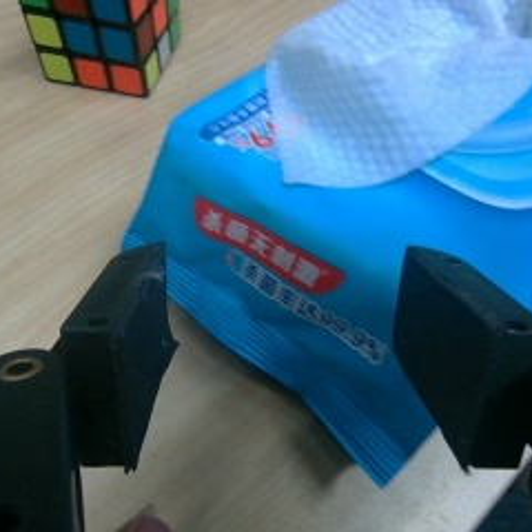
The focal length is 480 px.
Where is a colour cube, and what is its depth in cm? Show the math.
Position in the image: (103, 38)
Endpoints: (36, 48), (171, 48)
Size in the image = 171 - 36 = 135 px
True size ≈ 6.6 cm
Distance = focal length · true size / size in the image = 480 · 6.6 / 135 = 23.5 cm
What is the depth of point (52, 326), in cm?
17.3
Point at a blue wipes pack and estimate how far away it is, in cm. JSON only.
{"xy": [287, 249], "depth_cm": 13.0}
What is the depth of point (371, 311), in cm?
12.3
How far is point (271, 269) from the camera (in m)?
0.135
